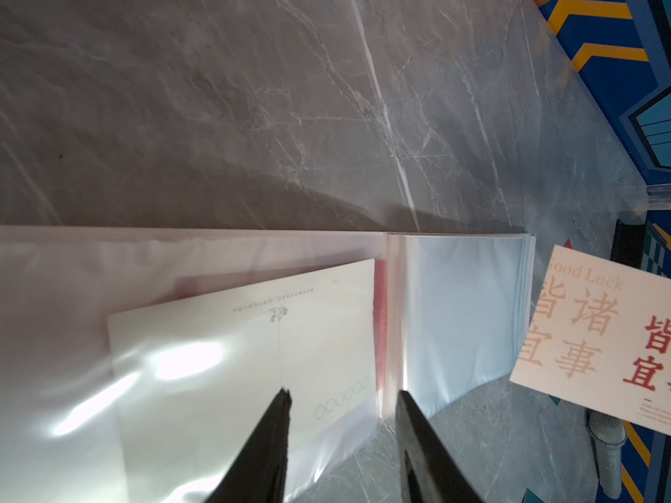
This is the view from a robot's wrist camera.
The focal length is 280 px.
Depth reading at pixel column 214, row 165 (cm)? Just the number.
16.1

What distance separates pixel column 327, row 325 from the camera (cm)? Just the number.
17.0

Does pixel column 449, row 292 sit beyond the 50 centimeters mark from the camera?
No.

Please tell me the depth of pixel column 459, row 279 as seen from the camera. (in cm) Just the number.
25.0

Assess if pixel column 667, row 252 is at a larger distance from the camera than pixel column 444, row 112.
Yes.

Could you estimate how far pixel column 531, row 426 is from the camera (cm)? Just the number.
38.5

